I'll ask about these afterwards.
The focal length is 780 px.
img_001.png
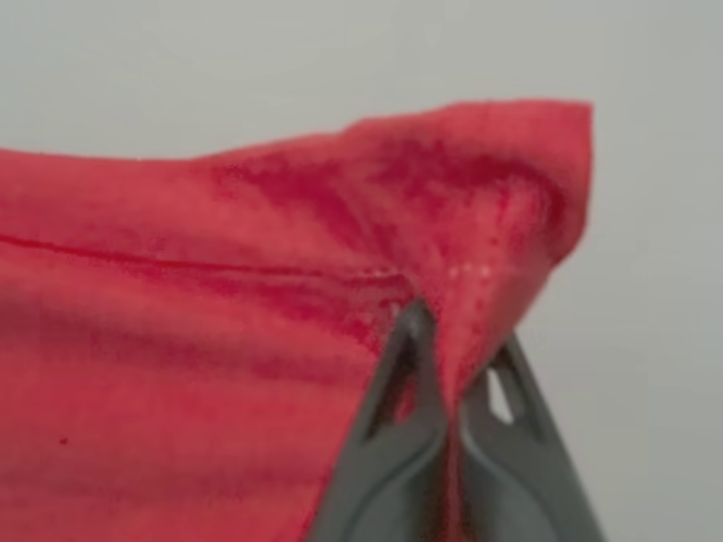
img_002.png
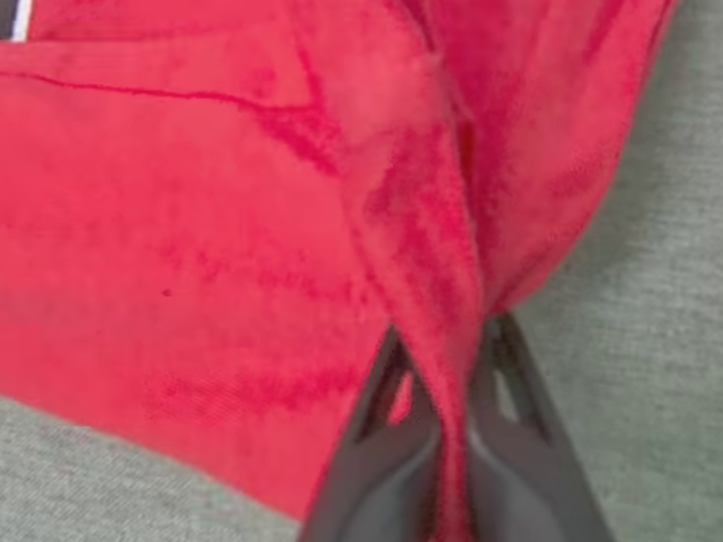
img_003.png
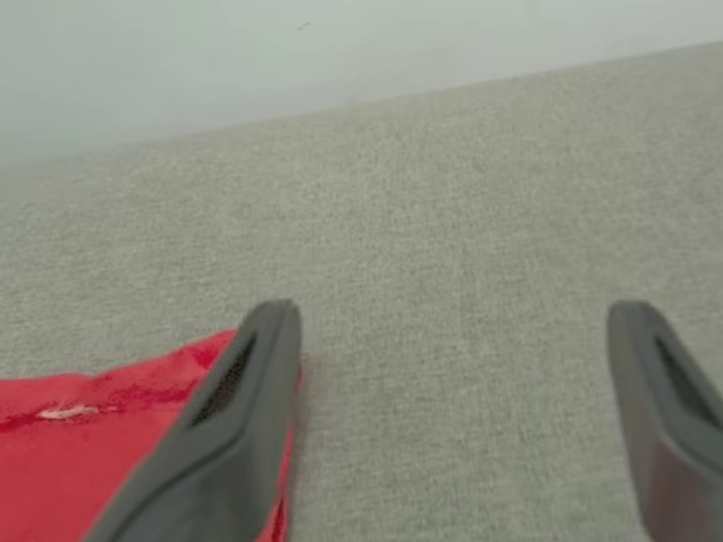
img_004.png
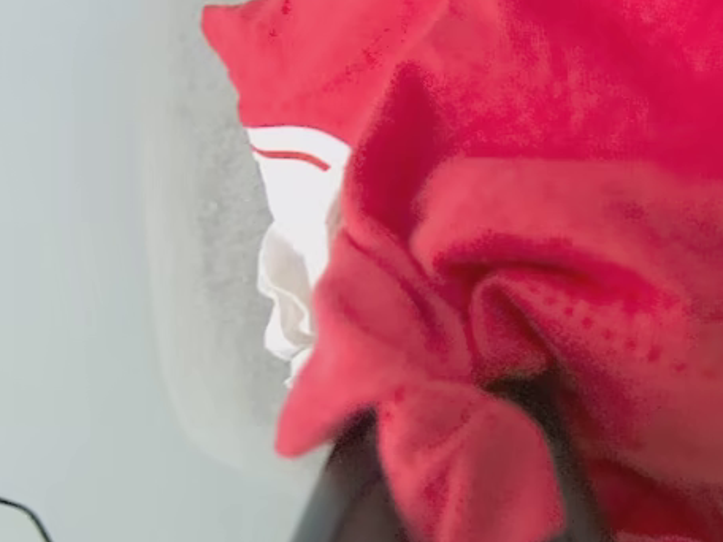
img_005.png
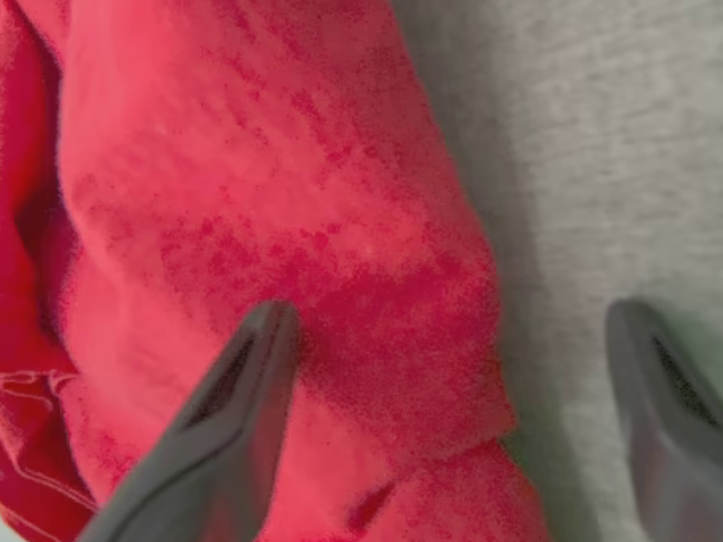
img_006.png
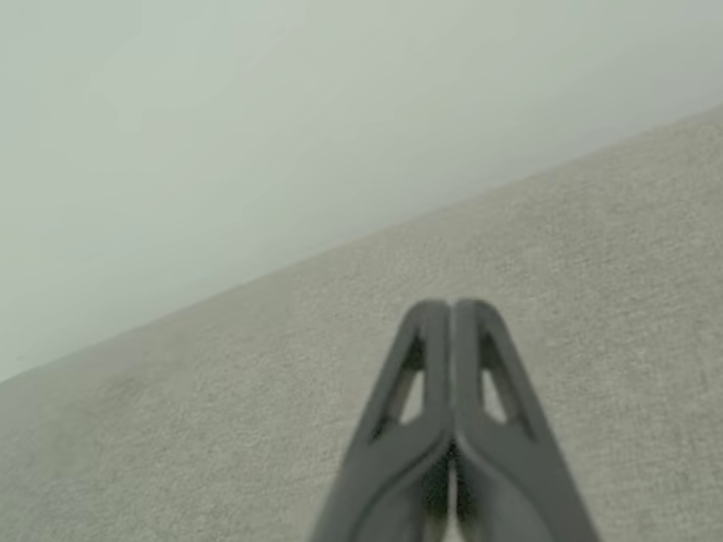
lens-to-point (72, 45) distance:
71.4 cm
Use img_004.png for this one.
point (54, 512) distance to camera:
100.3 cm
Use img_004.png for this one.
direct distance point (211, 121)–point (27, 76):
71.8 cm
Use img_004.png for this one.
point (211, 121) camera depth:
47.6 cm
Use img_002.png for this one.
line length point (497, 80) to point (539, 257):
3.3 cm
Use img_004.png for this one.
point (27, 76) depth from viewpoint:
107.9 cm
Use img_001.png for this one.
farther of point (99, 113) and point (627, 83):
point (99, 113)
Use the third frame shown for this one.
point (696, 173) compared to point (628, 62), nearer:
point (696, 173)
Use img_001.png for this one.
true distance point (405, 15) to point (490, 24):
4.5 cm
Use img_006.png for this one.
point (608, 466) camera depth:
27.2 cm
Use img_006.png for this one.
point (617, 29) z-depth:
60.7 cm
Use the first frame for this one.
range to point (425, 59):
39.2 cm
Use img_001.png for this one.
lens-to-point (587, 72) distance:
38.4 cm
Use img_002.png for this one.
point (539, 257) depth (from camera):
12.6 cm
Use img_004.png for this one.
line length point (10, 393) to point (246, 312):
69.6 cm
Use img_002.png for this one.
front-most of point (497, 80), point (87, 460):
point (497, 80)
